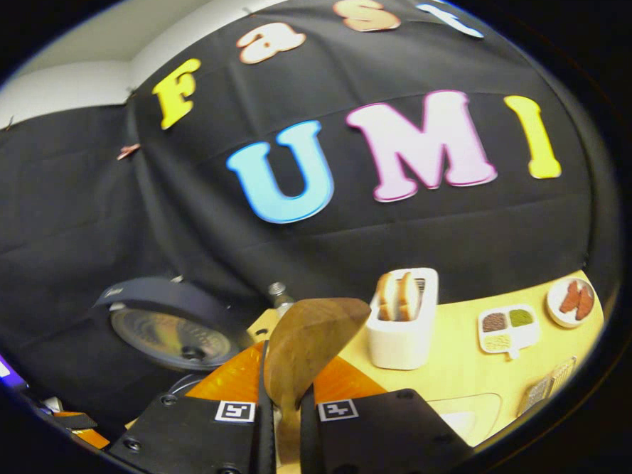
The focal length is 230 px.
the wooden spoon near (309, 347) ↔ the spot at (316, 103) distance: 26 inches
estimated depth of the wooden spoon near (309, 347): 3 inches
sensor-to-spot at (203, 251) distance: 33 inches
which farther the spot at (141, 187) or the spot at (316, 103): the spot at (141, 187)
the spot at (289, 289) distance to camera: 30 inches
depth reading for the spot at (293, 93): 21 inches
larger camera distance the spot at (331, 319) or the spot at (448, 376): the spot at (448, 376)
